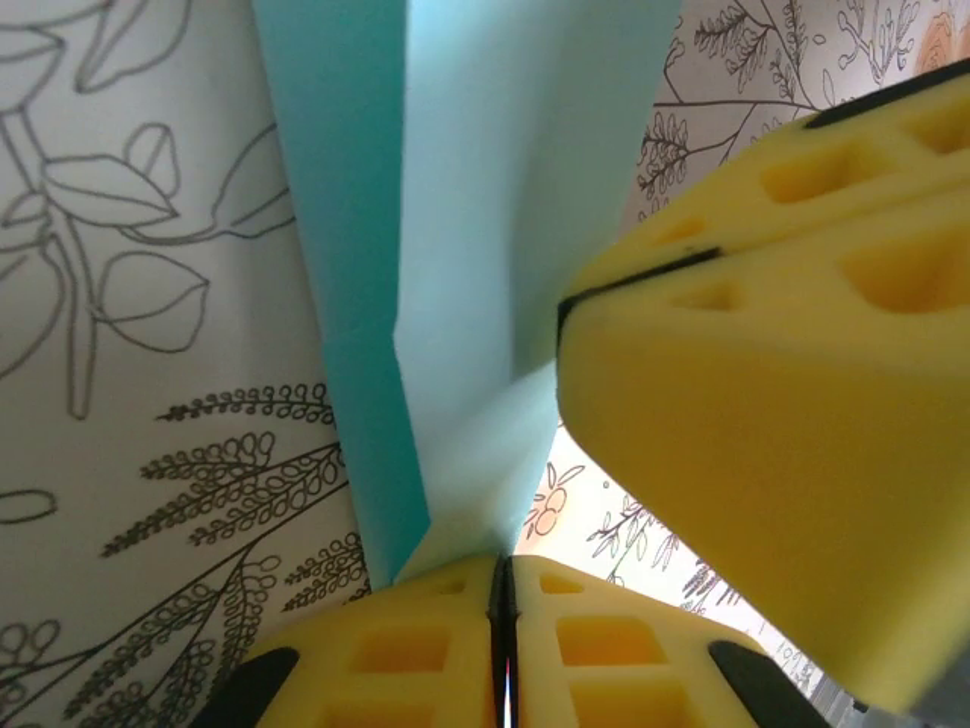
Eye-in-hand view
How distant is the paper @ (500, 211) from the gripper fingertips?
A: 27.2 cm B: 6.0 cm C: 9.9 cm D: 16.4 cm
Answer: B
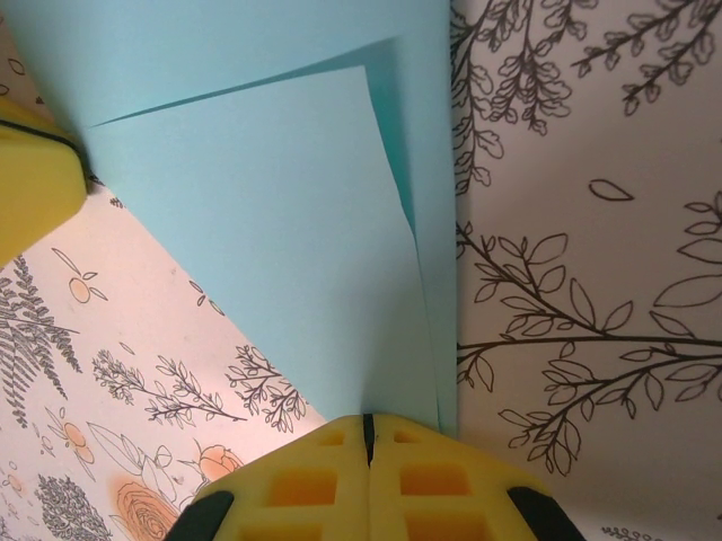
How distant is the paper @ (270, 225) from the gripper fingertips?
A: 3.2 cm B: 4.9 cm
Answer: B
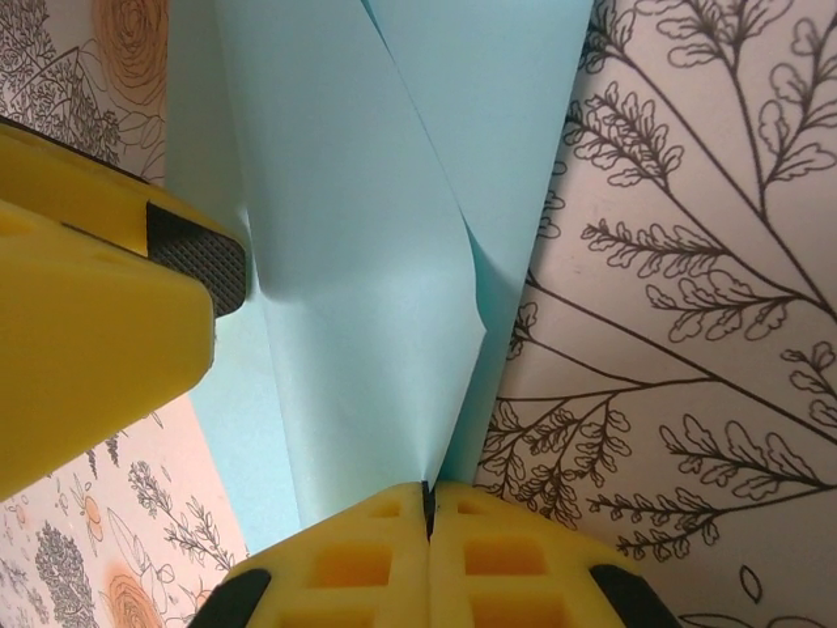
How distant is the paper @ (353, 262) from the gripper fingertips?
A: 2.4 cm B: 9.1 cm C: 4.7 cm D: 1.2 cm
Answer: C
